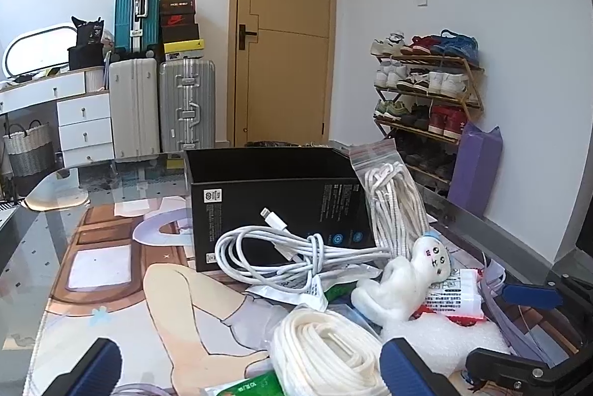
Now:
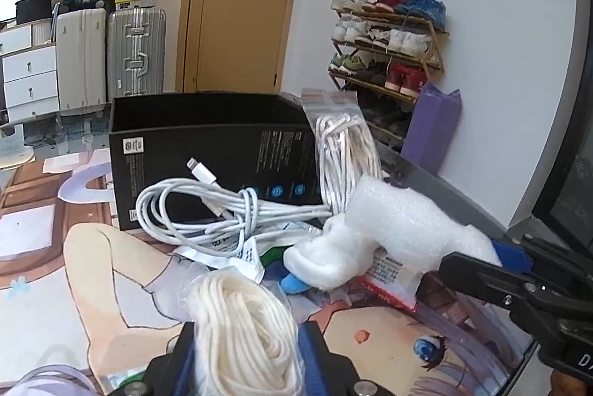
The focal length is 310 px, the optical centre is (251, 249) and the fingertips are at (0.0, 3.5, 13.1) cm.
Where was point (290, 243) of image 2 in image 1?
[350, 280]
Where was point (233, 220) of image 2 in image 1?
[301, 263]
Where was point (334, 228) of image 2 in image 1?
[395, 270]
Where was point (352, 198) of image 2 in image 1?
[410, 240]
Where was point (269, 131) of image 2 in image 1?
[330, 185]
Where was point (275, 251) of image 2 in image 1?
[338, 288]
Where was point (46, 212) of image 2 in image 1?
[122, 251]
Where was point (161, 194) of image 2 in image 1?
[237, 239]
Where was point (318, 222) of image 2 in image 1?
[374, 263]
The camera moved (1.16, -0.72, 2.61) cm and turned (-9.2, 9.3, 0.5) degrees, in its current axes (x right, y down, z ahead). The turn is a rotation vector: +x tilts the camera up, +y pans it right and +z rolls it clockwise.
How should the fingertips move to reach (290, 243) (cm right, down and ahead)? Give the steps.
Same point in image 1: (350, 280)
Lens distortion: too large to triangulate
Depth ≈ 19.0 cm
Right of the camera = (x − centre x) × depth ÷ focal length = (290 − 251) × 19.0 ÷ 310 = 2.4 cm
Down from the camera = (y − centre y) × depth ÷ focal length = (243 − 249) × 19.0 ÷ 310 = -0.4 cm
Offset = (right, down, depth) − fingertips = (2.4, -0.4, 19.0) − (0.0, 3.5, 13.1) = (2.4, -3.9, 5.9) cm
If I closed now, would that point be between the fingertips? no
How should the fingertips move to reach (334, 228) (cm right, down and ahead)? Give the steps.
Same point in image 1: (395, 270)
Lens distortion: too large to triangulate
Depth ≈ 17.5 cm
Right of the camera = (x − centre x) × depth ÷ focal length = (334 − 251) × 17.5 ÷ 310 = 4.7 cm
Down from the camera = (y − centre y) × depth ÷ focal length = (228 − 249) × 17.5 ÷ 310 = -1.2 cm
Offset = (right, down, depth) − fingertips = (4.7, -1.2, 17.5) − (0.0, 3.5, 13.1) = (4.7, -4.7, 4.4) cm
If I closed now, would that point be between the fingertips? no
